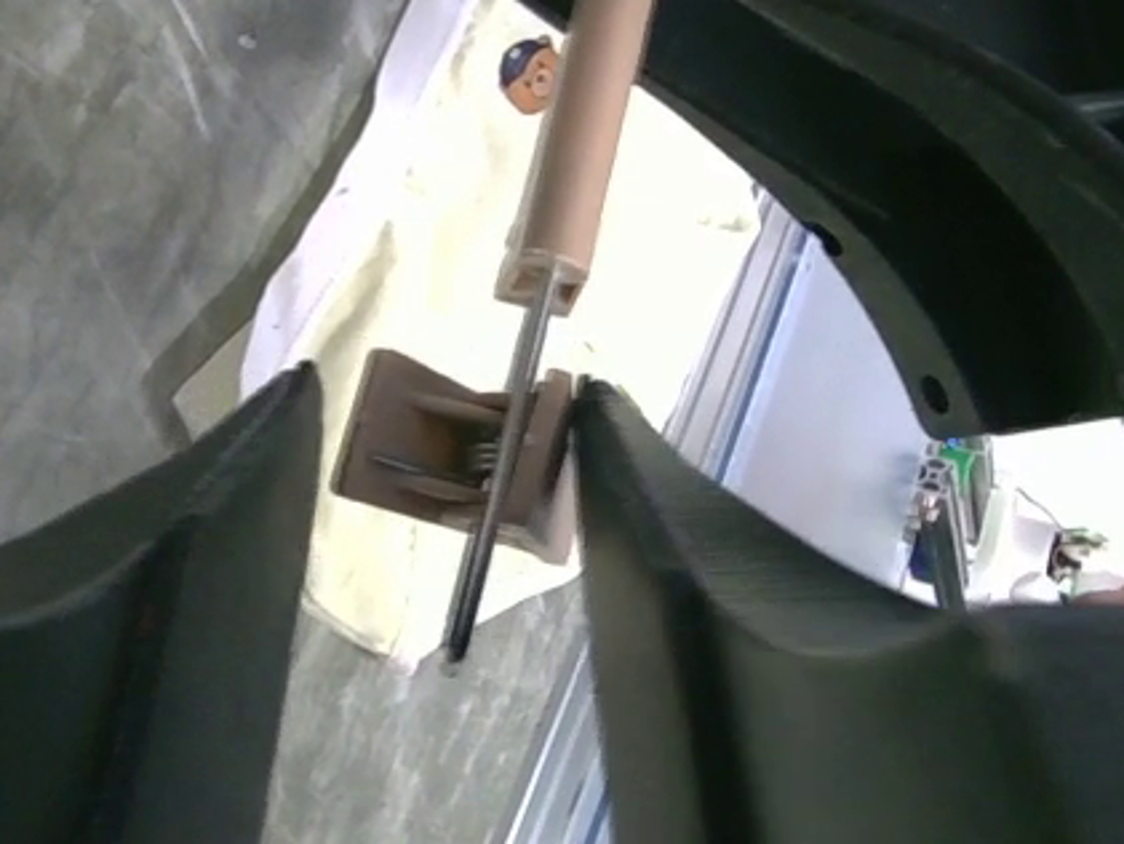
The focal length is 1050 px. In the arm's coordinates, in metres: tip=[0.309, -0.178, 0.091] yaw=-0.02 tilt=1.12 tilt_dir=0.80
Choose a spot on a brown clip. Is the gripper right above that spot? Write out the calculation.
Brown clip: pixel (412, 460)
Where the gripper would land: (446, 398)
Error right in the image ≈ -0.011 m
Error up in the image ≈ -0.005 m
Image right, in the arm's axes = (cos(yaw), sin(yaw)) = (cos(-0.02), sin(-0.02)) = (1.000, -0.020)
Image up, in the arm's axes = (-sin(yaw), cos(yaw)) = (0.020, 1.000)
Move = error right * image right + error up * image up = -0.011 * (1.000, -0.020) + (-0.005) * (0.020, 1.000) = (-0.011, -0.005) m
New position = tip + move = (0.309, -0.178) + (-0.011, -0.005) = (0.298, -0.183) m
Distance to move = sqrt((-0.011)^2 + (-0.005)^2) = 0.012 m
Lined up (within 0.02 m)? 0.012 < 0.02, so yes
